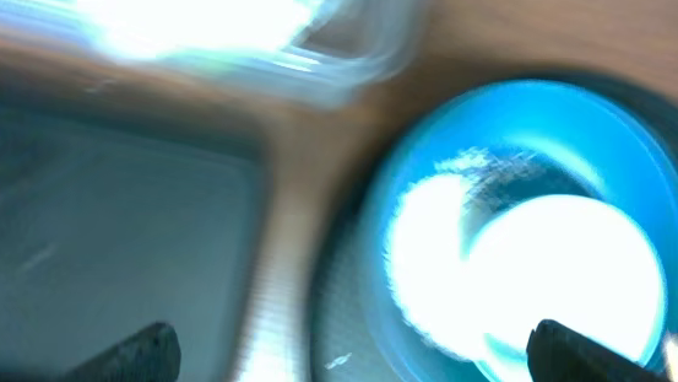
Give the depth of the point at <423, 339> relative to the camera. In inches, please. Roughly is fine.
Around 10 inches.
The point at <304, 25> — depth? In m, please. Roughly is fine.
Around 0.27 metres.
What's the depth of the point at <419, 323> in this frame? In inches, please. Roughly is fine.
Around 10 inches.
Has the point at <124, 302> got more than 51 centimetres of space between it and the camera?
No.
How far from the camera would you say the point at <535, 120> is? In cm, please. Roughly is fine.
Around 27 centimetres.
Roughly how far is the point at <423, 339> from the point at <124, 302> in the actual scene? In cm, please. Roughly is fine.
Around 19 centimetres.
